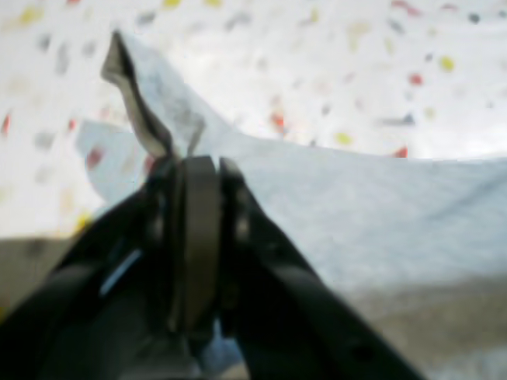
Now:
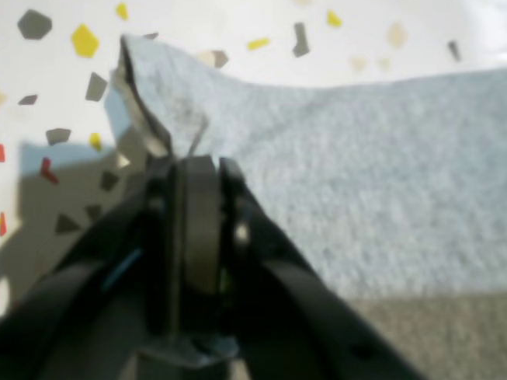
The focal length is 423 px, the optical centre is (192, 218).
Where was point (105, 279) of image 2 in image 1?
on the gripper
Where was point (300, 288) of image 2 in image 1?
on the gripper
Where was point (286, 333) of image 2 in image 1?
on the gripper
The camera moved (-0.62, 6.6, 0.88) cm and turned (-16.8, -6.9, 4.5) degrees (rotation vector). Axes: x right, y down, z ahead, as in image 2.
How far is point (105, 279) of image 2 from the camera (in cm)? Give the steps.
Match in image 1: it moves with the camera, so can't triangulate
Depth ≈ 8.1 cm
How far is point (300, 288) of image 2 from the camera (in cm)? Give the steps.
Match in image 1: it moves with the camera, so can't triangulate
Depth ≈ 7.7 cm
